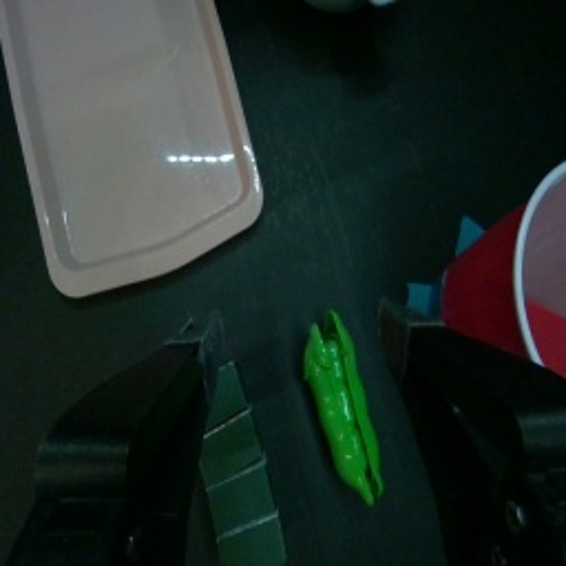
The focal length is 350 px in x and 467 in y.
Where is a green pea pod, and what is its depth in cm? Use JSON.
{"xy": [330, 368], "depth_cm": 22.6}
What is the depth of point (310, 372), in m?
0.23
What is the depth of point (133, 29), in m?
0.27
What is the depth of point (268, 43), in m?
0.28
